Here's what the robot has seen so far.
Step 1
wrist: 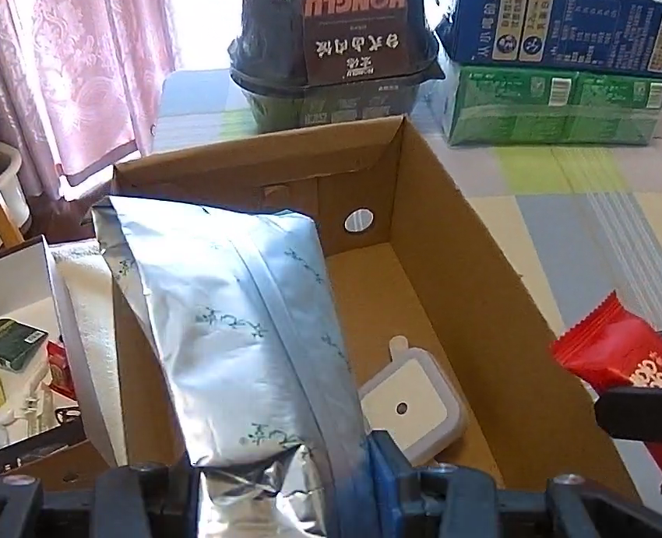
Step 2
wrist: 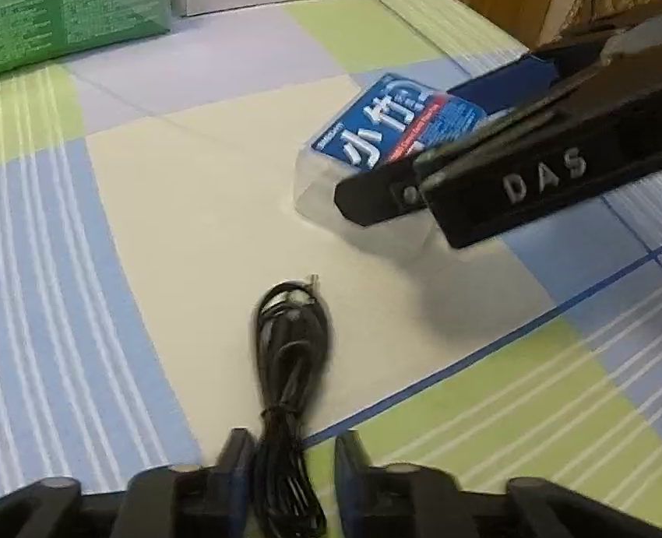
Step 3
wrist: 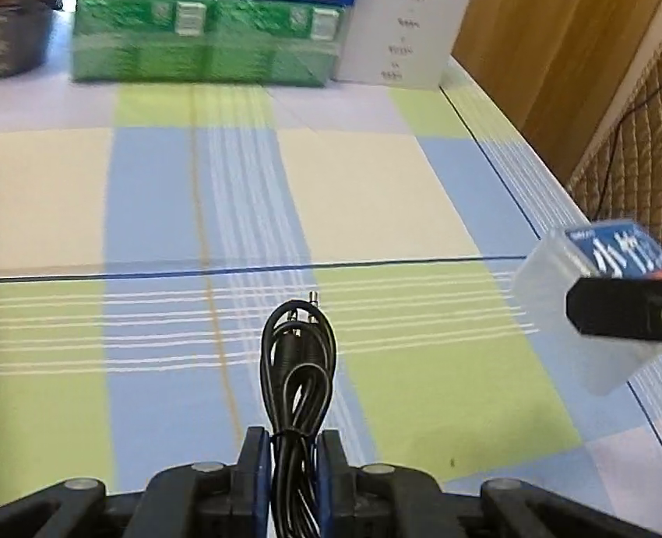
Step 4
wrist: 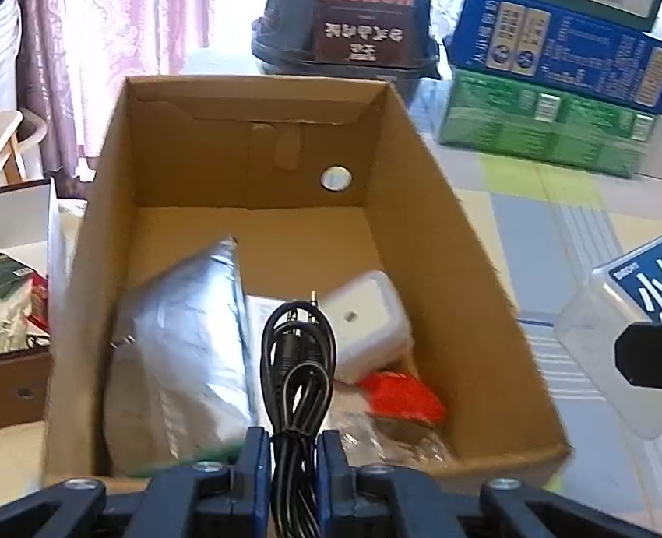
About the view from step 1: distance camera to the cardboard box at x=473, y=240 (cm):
34.3
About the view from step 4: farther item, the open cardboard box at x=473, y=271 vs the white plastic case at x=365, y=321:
white plastic case
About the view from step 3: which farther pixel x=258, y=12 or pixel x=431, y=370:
pixel x=258, y=12
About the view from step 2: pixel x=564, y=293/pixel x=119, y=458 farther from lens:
pixel x=564, y=293
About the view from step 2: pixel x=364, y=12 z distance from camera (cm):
36.7
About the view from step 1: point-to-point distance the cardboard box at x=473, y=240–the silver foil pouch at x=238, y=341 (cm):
25.4
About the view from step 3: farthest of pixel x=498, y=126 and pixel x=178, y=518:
pixel x=498, y=126
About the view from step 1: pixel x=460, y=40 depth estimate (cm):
50.7
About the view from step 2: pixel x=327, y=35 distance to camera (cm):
33.6
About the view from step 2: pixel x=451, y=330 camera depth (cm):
20.3
